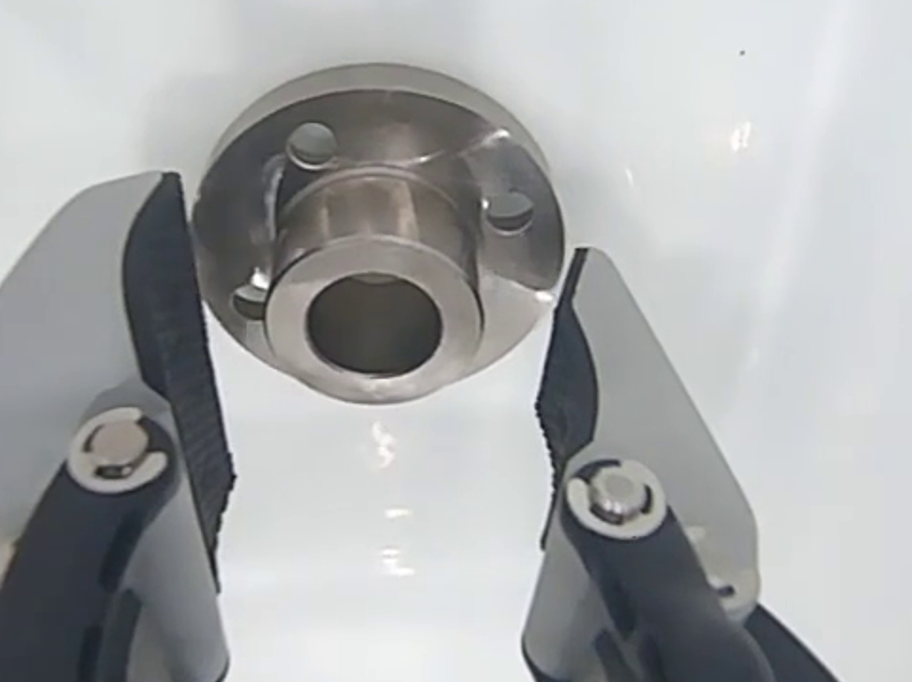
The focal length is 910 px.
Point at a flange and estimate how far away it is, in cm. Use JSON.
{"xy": [376, 218], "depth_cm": 12.0}
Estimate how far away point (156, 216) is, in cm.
11.1
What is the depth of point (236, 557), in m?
0.190
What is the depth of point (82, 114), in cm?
13.1
